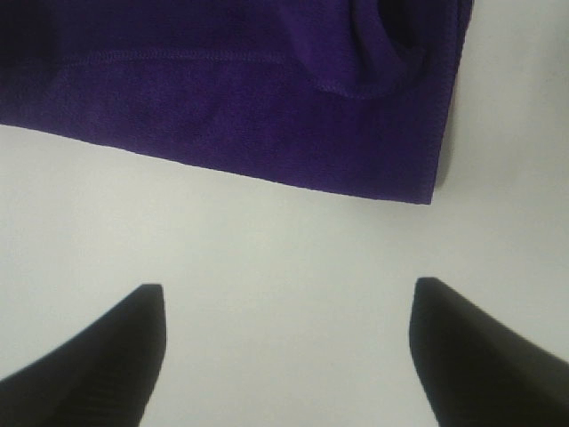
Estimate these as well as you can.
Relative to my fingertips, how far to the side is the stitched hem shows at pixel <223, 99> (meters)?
0.030m to the left

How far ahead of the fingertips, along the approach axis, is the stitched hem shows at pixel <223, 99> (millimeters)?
About 145mm

